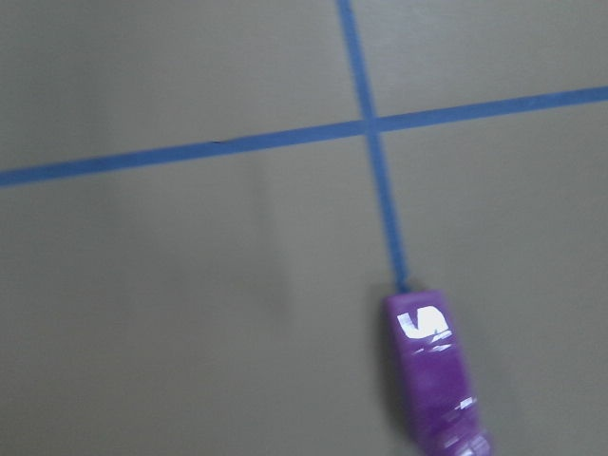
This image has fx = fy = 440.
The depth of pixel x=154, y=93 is 29cm.
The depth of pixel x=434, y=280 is 28cm.
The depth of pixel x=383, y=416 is 27cm.
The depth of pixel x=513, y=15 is 30cm.
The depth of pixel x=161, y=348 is 27cm.
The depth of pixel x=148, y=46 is 29cm.
